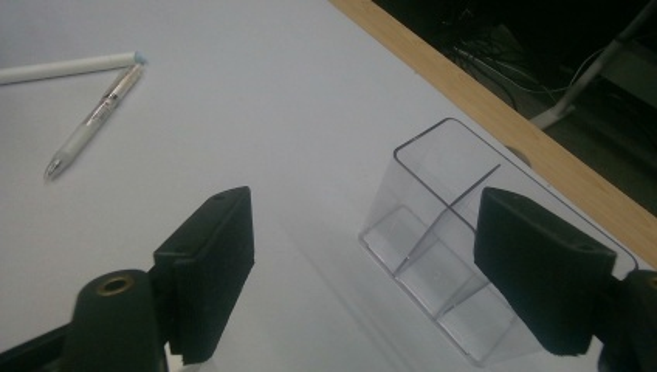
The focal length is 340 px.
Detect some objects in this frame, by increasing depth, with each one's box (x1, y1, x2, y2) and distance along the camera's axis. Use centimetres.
1. clear plastic organizer box: [359, 119, 632, 367], 20.0 cm
2. clear ballpoint pen: [43, 64, 144, 180], 29.0 cm

